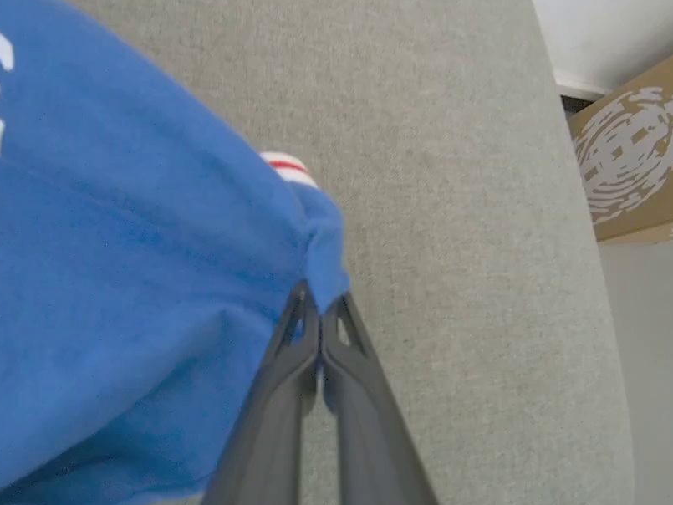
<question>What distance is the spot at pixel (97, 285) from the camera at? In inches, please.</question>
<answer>4.9 in</answer>
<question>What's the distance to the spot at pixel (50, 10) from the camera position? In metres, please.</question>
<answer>0.121 m</answer>
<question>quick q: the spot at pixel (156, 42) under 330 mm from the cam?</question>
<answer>Yes</answer>
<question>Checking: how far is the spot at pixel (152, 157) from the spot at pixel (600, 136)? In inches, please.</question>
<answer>30.6 in</answer>
